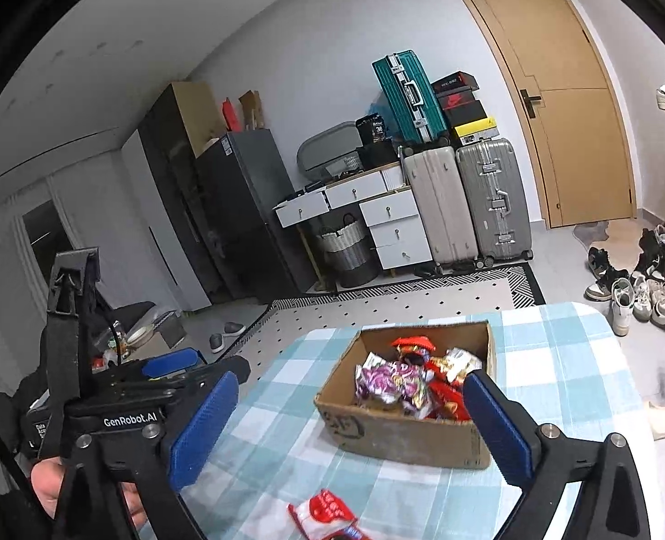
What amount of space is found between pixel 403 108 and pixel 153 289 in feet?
12.87

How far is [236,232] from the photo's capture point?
274.2cm

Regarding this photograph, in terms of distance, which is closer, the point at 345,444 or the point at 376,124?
the point at 345,444

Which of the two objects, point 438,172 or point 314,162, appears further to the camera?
point 314,162

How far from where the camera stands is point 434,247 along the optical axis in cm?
182.0

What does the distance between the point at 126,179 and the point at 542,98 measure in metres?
5.10

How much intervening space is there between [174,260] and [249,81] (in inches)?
99.78

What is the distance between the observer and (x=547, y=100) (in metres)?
1.40

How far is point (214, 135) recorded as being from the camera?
275.9 cm

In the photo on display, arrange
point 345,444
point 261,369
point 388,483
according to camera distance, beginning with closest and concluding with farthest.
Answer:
point 388,483 < point 345,444 < point 261,369

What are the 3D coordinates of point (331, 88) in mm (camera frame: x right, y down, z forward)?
(-36, -1688, 2180)

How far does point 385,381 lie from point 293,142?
2764 millimetres

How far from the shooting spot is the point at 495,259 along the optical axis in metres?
1.66

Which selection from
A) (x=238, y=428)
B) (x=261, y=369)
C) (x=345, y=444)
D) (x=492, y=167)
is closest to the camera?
(x=345, y=444)

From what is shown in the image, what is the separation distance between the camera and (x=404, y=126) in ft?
5.24

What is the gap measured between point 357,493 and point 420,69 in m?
2.00

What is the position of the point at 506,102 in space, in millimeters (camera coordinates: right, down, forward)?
(1321, -1373, 1583)

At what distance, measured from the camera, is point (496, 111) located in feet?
5.46

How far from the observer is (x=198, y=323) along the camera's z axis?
3167 mm

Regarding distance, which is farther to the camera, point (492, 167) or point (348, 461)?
point (492, 167)

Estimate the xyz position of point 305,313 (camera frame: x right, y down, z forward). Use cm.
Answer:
(-22.2, 34.8, 224.0)

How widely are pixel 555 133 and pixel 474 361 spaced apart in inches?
92.20

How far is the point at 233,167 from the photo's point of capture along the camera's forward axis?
92.69 inches
